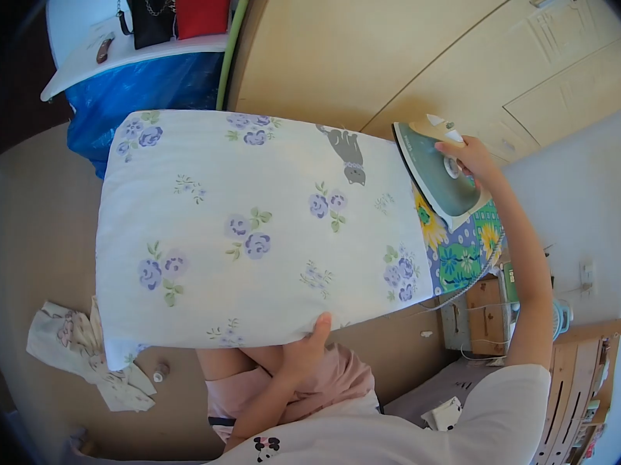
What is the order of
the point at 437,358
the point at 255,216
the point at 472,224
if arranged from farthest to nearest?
the point at 437,358 > the point at 472,224 > the point at 255,216

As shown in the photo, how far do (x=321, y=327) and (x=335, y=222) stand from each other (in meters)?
0.143

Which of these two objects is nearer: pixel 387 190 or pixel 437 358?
pixel 387 190

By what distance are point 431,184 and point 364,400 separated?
45.7cm

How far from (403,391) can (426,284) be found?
0.744 meters

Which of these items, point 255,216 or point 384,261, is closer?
point 255,216

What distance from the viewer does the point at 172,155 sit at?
253mm

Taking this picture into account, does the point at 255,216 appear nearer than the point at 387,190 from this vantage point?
Yes

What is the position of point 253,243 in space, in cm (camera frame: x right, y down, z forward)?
(-6.7, 1.3, 27.9)

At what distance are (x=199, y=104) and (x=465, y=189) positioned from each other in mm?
654

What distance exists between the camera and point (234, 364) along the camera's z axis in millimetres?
365

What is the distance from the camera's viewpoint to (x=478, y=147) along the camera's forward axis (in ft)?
1.004

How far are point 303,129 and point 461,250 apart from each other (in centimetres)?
39.0

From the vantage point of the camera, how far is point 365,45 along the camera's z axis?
33.2 centimetres

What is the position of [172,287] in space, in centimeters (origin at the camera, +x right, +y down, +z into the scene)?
(-15.2, 5.9, 22.5)

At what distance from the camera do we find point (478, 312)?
76.0cm

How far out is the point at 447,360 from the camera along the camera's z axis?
887 millimetres

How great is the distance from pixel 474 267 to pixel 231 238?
489 millimetres

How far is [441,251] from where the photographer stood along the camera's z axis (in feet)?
1.330

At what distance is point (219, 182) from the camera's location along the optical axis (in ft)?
0.899

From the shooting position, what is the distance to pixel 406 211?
0.391 meters

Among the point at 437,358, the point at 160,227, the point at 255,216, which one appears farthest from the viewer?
the point at 437,358

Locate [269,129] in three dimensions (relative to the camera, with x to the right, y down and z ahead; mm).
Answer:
(-60, -149, 319)
